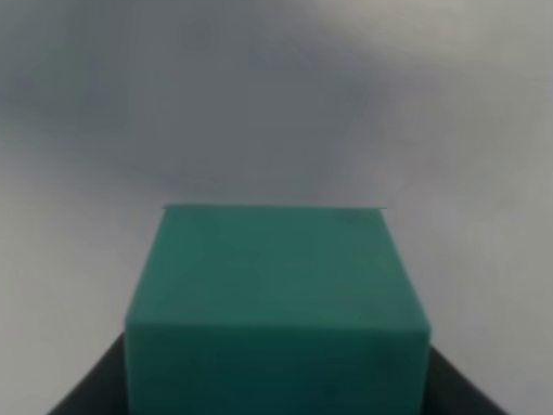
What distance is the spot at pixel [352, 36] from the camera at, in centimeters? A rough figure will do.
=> 18 centimeters
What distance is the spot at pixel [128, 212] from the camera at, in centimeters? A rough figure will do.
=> 20 centimeters
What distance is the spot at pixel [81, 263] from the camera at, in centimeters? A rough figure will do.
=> 21 centimeters
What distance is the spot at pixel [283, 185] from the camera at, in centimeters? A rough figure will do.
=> 20 centimeters
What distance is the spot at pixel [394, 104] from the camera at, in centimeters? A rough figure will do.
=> 18 centimeters
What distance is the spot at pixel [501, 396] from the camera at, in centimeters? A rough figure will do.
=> 23 centimeters
